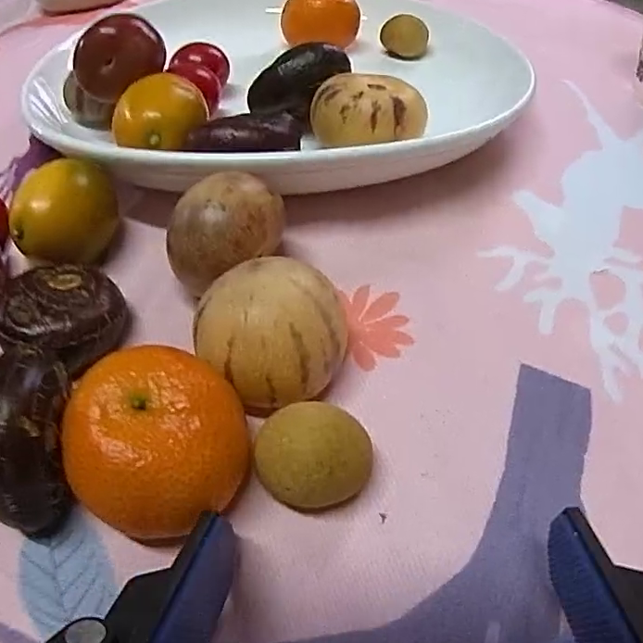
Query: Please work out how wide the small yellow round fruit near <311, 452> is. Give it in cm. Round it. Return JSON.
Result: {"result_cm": 3}
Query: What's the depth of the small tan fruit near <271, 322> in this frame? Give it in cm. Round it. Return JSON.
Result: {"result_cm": 13}
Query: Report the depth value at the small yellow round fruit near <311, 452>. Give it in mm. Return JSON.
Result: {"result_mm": 126}
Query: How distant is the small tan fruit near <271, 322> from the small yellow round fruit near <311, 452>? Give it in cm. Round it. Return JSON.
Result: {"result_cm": 3}
